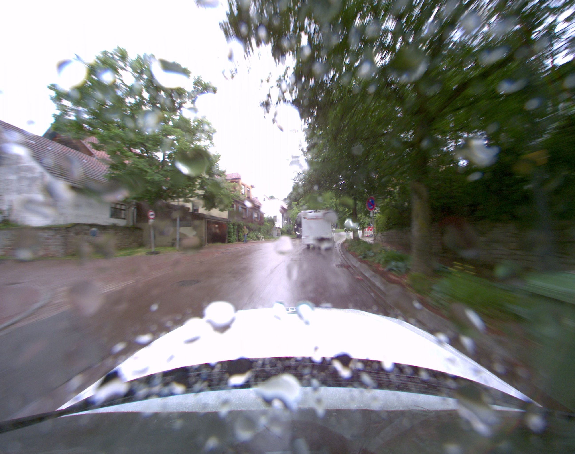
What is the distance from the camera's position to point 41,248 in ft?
44.1

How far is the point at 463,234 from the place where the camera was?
812 centimetres

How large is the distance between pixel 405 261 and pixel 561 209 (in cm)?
363

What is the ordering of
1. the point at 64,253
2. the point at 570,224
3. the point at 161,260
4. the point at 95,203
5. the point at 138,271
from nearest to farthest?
1. the point at 570,224
2. the point at 138,271
3. the point at 161,260
4. the point at 64,253
5. the point at 95,203

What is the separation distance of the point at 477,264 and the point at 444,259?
128 centimetres

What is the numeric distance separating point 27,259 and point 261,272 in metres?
16.0

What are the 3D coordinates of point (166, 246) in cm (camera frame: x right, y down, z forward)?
(-1171, 194, 2019)

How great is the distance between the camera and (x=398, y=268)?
5914 mm

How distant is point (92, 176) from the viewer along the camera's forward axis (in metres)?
18.4

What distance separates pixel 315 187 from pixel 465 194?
885 centimetres

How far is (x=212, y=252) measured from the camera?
14377 mm

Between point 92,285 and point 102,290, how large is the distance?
108 cm

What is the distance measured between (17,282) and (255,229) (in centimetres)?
2478

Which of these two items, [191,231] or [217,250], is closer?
[217,250]

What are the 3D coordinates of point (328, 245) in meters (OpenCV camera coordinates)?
(2.64, 1.36, 15.35)

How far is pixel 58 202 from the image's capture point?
47.3 ft

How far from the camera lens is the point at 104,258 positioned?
45.3 ft

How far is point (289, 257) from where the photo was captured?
1125 centimetres

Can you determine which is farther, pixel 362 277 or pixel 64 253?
pixel 64 253

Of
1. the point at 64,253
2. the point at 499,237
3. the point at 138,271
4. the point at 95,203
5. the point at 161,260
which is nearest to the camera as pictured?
the point at 499,237

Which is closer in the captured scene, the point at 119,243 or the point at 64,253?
the point at 64,253

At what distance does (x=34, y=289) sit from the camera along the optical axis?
5.72 m

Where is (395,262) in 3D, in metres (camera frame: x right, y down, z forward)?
(3.14, 1.09, 6.48)
